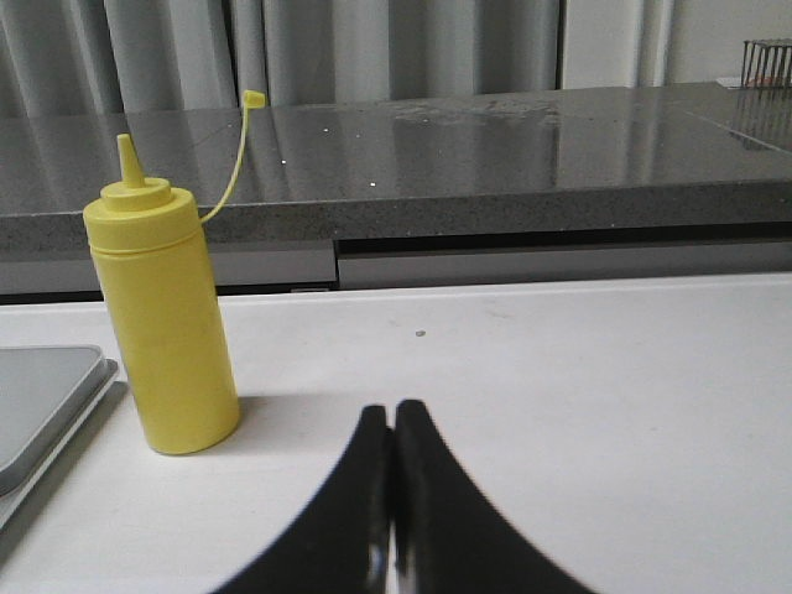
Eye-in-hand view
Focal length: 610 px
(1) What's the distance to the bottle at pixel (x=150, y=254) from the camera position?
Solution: 33.7 centimetres
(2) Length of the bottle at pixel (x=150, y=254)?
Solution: 19.9 centimetres
